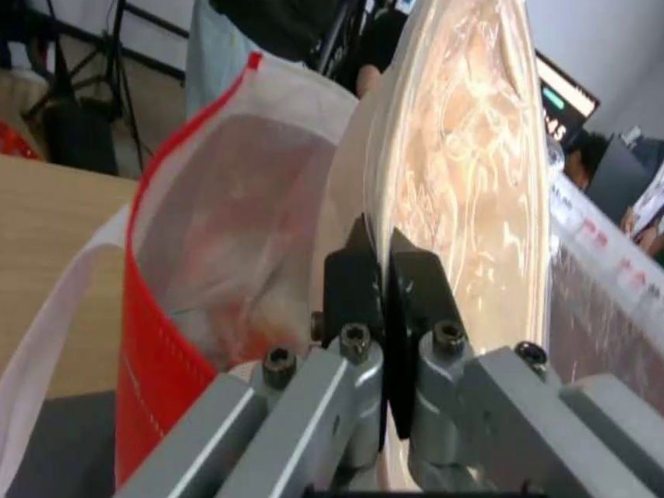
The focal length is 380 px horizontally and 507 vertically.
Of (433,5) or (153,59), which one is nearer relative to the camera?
(433,5)

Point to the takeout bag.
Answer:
(225,220)

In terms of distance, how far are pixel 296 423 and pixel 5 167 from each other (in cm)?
53.2

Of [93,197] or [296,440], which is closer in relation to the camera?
[296,440]

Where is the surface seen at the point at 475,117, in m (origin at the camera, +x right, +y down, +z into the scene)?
(0.073, -0.050, 0.191)

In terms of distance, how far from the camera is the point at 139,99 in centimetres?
228.5

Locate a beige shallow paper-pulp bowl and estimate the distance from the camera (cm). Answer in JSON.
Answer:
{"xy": [466, 157], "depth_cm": 19.2}

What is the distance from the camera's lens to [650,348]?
256mm

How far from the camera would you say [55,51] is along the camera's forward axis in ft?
5.87

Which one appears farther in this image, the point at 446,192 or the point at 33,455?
the point at 33,455

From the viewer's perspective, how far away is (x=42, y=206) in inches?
17.10

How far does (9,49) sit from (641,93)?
5.75 metres

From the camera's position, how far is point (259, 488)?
6.3cm

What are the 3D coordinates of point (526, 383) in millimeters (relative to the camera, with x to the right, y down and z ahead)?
(41, 21, 78)

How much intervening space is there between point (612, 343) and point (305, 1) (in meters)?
0.83

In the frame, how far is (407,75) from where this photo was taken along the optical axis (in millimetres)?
135

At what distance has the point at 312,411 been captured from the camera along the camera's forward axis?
0.248 ft

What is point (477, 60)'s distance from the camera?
0.608 ft

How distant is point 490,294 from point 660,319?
6.32 inches
